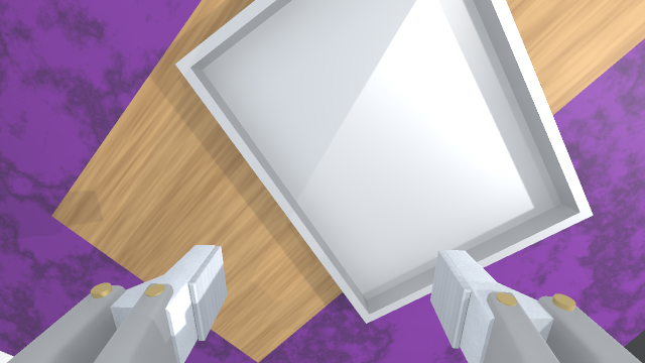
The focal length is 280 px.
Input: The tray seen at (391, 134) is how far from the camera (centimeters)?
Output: ~22.8 cm
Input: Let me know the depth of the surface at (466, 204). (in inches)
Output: ~9.6 in
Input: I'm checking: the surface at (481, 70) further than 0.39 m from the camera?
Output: No
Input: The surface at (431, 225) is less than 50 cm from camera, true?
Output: Yes
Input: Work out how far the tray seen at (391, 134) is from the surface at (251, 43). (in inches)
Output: ~5.1 in
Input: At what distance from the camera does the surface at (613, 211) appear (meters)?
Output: ~0.245 m
